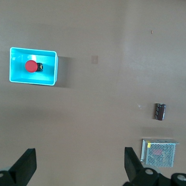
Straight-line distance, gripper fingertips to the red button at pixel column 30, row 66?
Approximately 37.8 centimetres
